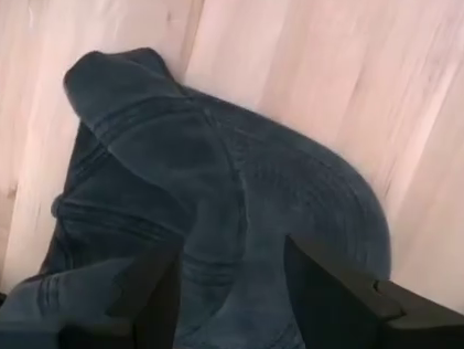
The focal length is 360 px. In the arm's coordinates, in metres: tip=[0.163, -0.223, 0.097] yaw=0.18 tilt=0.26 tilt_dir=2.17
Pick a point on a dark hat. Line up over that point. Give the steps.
Dark hat: pixel (193, 171)
Where the gripper would land: (238, 211)
Gap right in the image ≈ -0.023 m
Gap up in the image ≈ 0.020 m
Image right, in the arm's axes = (cos(yaw), sin(yaw)) = (cos(0.18), sin(0.18)) = (0.984, 0.179)
Image up, in the arm's axes = (-sin(yaw), cos(yaw)) = (-0.179, 0.984)
Move = gap right × image right + gap up × image up = -0.023 × (0.984, 0.179) + 0.020 × (-0.179, 0.984) = (-0.026, 0.016) m
Target = tip + move = (0.163, -0.223) + (-0.026, 0.016) = (0.137, -0.207) m
Length of the move = √((-0.026)² + 0.016²) = 0.031 m
Lined up to begin with (within 0.02 m)? 0.031 ≥ 0.02, so no
